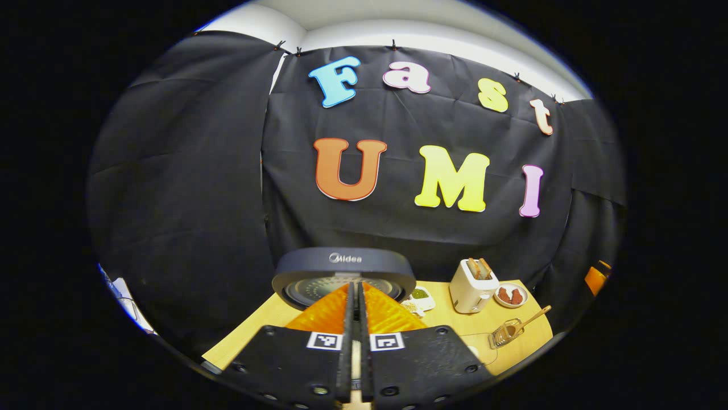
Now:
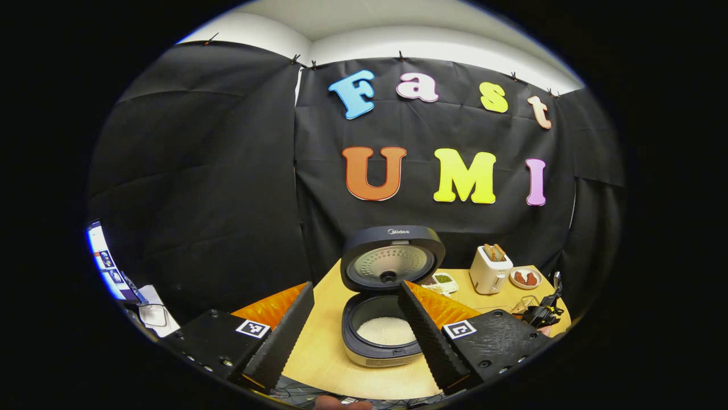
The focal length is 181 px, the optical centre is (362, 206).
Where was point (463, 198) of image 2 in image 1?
[448, 204]
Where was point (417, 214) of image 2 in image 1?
[393, 219]
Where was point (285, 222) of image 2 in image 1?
[248, 220]
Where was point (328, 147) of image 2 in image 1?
[299, 137]
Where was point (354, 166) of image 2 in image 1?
[325, 160]
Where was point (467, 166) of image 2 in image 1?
[456, 168]
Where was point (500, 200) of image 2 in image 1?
[490, 209]
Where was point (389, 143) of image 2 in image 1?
[368, 135]
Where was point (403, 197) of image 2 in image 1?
[379, 198]
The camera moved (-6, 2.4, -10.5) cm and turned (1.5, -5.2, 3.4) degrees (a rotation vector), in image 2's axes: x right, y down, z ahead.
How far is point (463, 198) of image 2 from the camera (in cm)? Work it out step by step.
Match in image 1: (448, 204)
Lens distortion: too large to triangulate
Estimated depth ≈ 77.6 cm
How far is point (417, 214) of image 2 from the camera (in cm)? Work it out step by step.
Match in image 1: (393, 219)
Lens distortion: small
With the camera's turn undone = (393, 219) rotated by (-1.5, 5.2, -3.4) degrees = (411, 222)
Shift in y = 222 − 214 = 8 px, too small to triangulate
Estimated depth ≈ 83.6 cm
